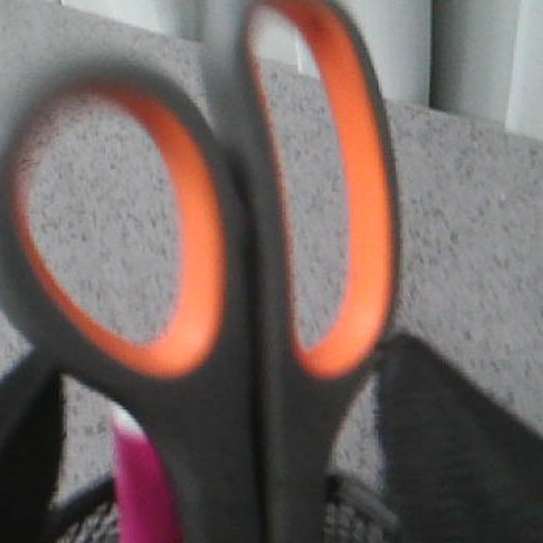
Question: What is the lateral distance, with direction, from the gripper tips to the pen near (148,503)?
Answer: left by 0.013 metres

